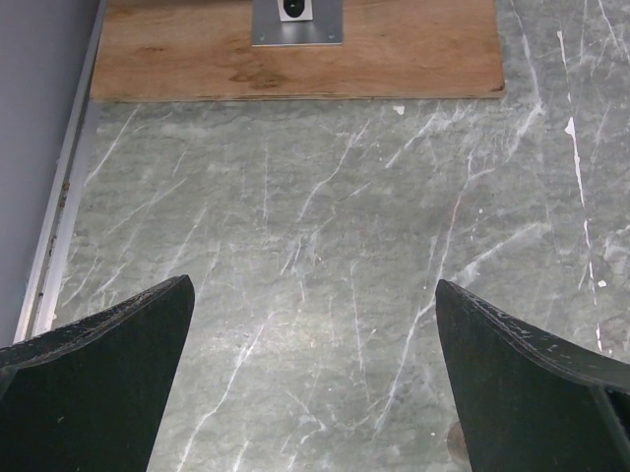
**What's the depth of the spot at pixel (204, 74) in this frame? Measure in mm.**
460

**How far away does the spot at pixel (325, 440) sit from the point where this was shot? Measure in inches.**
14.2

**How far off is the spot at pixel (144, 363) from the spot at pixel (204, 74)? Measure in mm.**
411

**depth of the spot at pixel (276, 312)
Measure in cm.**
39.4

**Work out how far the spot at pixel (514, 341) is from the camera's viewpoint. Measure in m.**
0.089

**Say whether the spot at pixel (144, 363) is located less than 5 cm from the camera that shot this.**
no

